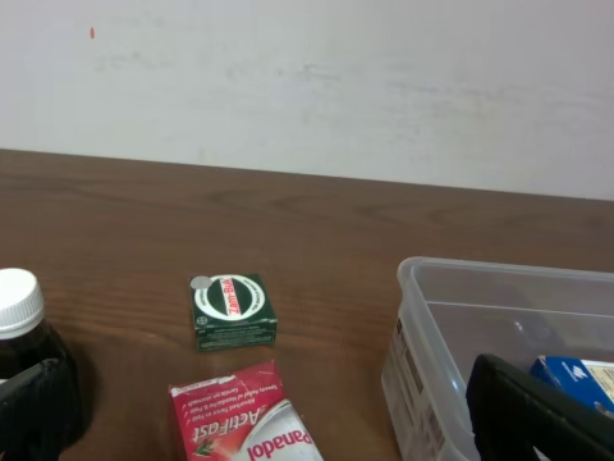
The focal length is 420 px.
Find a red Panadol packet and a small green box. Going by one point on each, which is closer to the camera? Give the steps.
Red Panadol packet: pixel (239, 421), depth ≈ 23.2 cm
Small green box: pixel (234, 314), depth ≈ 31.9 cm
Compare the depths: 23.2 < 31.9
Closer: red Panadol packet
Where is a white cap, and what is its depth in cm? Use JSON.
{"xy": [4, 296], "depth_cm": 19.1}
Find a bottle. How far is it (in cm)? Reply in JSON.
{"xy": [21, 341], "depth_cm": 19.7}
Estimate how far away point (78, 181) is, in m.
0.536
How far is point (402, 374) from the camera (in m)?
0.252
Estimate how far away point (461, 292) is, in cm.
28.4
